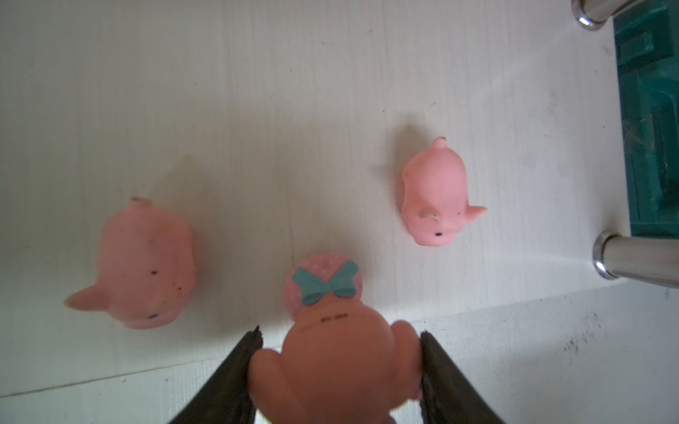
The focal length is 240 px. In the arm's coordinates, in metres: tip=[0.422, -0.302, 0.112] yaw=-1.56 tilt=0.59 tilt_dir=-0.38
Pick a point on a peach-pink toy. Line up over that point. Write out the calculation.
Peach-pink toy: at (142, 289)
Going straight down, the gripper lands at: (338, 344)
Offset right in the image ≈ -0.072 m
Offset up in the image ≈ 0.024 m
Image right, in the arm's axes = (cos(yaw), sin(yaw)) = (cos(-1.56), sin(-1.56)) = (0.011, -1.000)
Image up, in the arm's axes = (-sin(yaw), cos(yaw)) = (1.000, 0.011)
Move = offset right × image right + offset up × image up = -0.072 × (0.011, -1.000) + 0.024 × (1.000, 0.011) = (0.023, 0.072) m
Goal = tip + move = (0.422, -0.302) + (0.023, 0.072) = (0.445, -0.230) m
Length of the move = √(0.023² + 0.072²) = 0.076 m
Lined up already (within 0.02 m)? 0.076 ≥ 0.02, so no
